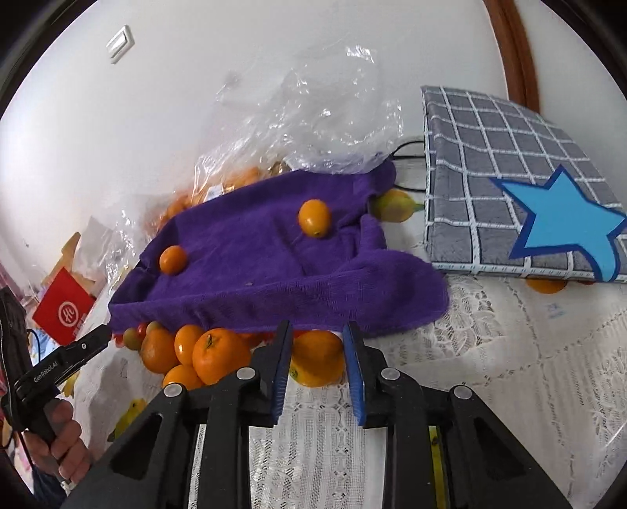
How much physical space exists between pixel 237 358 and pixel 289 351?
6.0 centimetres

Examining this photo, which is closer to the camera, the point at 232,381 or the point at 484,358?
the point at 232,381

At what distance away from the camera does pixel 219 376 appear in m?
0.134

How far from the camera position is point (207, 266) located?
0.879ft

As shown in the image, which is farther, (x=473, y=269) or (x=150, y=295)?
(x=150, y=295)

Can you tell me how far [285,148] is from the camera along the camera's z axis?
13.66 inches

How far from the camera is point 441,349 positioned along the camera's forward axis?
12.3 centimetres

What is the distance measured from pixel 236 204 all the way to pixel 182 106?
1.084 feet

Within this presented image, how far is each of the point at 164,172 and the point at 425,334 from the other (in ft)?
2.167

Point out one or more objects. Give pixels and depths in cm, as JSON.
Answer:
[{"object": "large orange", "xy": [316, 358], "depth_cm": 11.5}, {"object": "purple towel", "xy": [274, 259], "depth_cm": 23.3}]

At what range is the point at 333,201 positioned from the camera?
0.271 meters

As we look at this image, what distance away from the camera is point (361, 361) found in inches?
3.47

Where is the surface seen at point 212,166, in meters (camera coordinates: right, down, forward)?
(-0.212, -0.201, 0.422)

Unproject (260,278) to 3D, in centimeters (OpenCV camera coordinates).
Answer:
(-5.2, 1.1, 21.6)

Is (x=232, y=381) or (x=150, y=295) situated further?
(x=150, y=295)

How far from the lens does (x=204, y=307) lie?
0.174m

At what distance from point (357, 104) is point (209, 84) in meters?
0.356

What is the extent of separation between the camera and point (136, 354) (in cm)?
20.9
